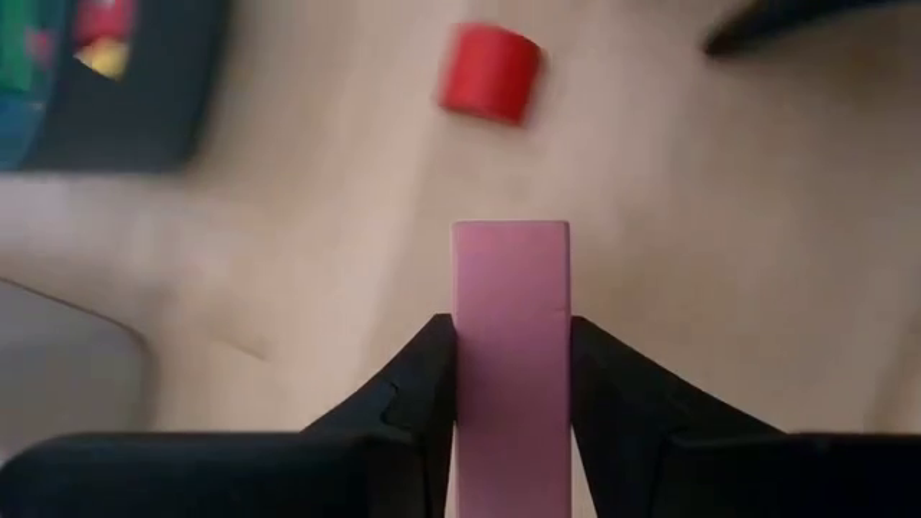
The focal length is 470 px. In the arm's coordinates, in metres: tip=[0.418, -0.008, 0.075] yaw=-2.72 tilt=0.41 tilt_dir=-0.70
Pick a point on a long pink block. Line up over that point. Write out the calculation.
Long pink block: pixel (513, 346)
Where the gripper would land: (507, 345)
Gap right in the picture: about 0.002 m
Gap up in the picture: about 0.002 m
Picture right, in the arm's axes = (cos(yaw), sin(yaw)) = (cos(-2.72), sin(-2.72)) = (-0.912, -0.409)
Picture up, in the arm's axes = (-sin(yaw), cos(yaw)) = (0.409, -0.912)
Move = gap right * picture right + gap up * picture up = 0.002 * (-0.912, -0.409) + 0.002 * (0.409, -0.912) = (-0.001, -0.003) m
Goal = tip + move = (0.418, -0.008) + (-0.001, -0.003) = (0.417, -0.011) m
Distance to move = sqrt((-0.001)^2 + (-0.003)^2) = 0.003 m
Lined up already (within 0.02 m)? 0.003 < 0.02, so yes
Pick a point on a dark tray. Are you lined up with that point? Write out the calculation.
Dark tray: pixel (130, 117)
Where the gripper would land: (507, 345)
Gap right in the picture: about -0.153 m
Gap up in the picture: about 0.079 m
Picture right, in the arm's axes = (cos(yaw), sin(yaw)) = (cos(-2.72), sin(-2.72)) = (-0.912, -0.409)
Picture up, in the arm's axes = (-sin(yaw), cos(yaw)) = (0.409, -0.912)
Move = gap right * picture right + gap up * picture up = -0.153 * (-0.912, -0.409) + 0.079 * (0.409, -0.912) = (0.172, -0.009) m
Goal = tip + move = (0.418, -0.008) + (0.172, -0.009) = (0.590, -0.017) m
Distance to move = sqrt(0.172^2 + (-0.009)^2) = 0.172 m
Lined up (within 0.02 m)? 0.172 >= 0.02, so no
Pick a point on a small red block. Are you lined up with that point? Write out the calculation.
Small red block: pixel (490, 72)
Where the gripper would land: (507, 345)
Gap right in the picture: about -0.012 m
Gap up in the picture: about 0.089 m
Picture right, in the arm's axes = (cos(yaw), sin(yaw)) = (cos(-2.72), sin(-2.72)) = (-0.912, -0.409)
Picture up, in the arm's axes = (-sin(yaw), cos(yaw)) = (0.409, -0.912)
Move = gap right * picture right + gap up * picture up = -0.012 * (-0.912, -0.409) + 0.089 * (0.409, -0.912) = (0.047, -0.076) m
Goal = tip + move = (0.418, -0.008) + (0.047, -0.076) = (0.465, -0.084) m
Distance to move = sqrt(0.047^2 + (-0.076)^2) = 0.089 m
Lined up (within 0.02 m)? 0.089 >= 0.02, so no
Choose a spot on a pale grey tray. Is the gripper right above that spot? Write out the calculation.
Pale grey tray: pixel (59, 376)
Where the gripper would land: (507, 345)
Gap right in the picture: about -0.190 m
Gap up in the picture: about -0.025 m
Picture right, in the arm's axes = (cos(yaw), sin(yaw)) = (cos(-2.72), sin(-2.72)) = (-0.912, -0.409)
Picture up, in the arm's axes = (-sin(yaw), cos(yaw)) = (0.409, -0.912)
Move = gap right * picture right + gap up * picture up = -0.190 * (-0.912, -0.409) + (-0.025) * (0.409, -0.912) = (0.163, 0.101) m
Goal = tip + move = (0.418, -0.008) + (0.163, 0.101) = (0.581, 0.093) m
Distance to move = sqrt(0.163^2 + 0.101^2) = 0.192 m
Lined up (within 0.02 m)? 0.192 >= 0.02, so no
